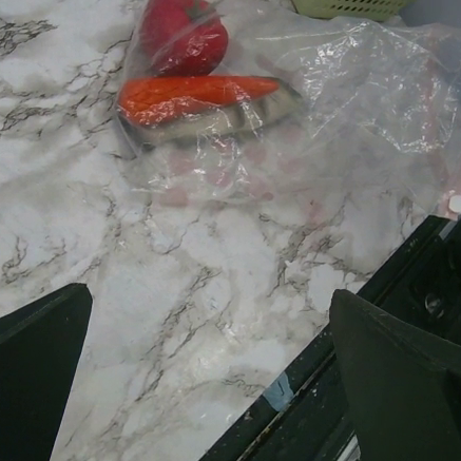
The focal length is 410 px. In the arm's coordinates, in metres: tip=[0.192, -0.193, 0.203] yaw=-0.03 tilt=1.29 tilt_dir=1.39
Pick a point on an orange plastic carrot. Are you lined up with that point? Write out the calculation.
Orange plastic carrot: at (151, 100)
Spot straight below the gripper: (102, 357)
Error right in the picture ≈ 0.010 m
Error up in the picture ≈ 0.206 m
Picture right, in the arm's axes = (cos(yaw), sin(yaw)) = (cos(-0.03), sin(-0.03)) = (1.000, -0.030)
Picture up, in the arm's axes = (-sin(yaw), cos(yaw)) = (0.030, 1.000)
Move = error right × picture right + error up × picture up = 0.010 × (1.000, -0.030) + 0.206 × (0.030, 1.000) = (0.016, 0.206) m
New position = tip + move = (0.192, -0.193) + (0.016, 0.206) = (0.208, 0.013) m
Length of the move = √(0.016² + 0.206²) = 0.207 m
Lined up (within 0.02 m)? 0.207 ≥ 0.02, so no
